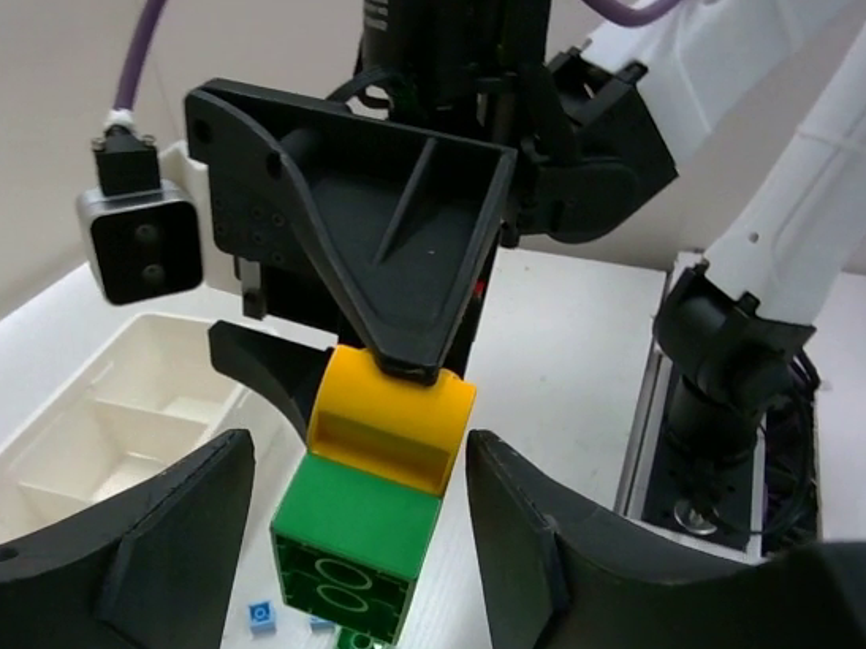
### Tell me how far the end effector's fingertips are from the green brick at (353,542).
1.3 inches.

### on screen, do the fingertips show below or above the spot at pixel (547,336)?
Below.

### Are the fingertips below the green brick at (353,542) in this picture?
No.

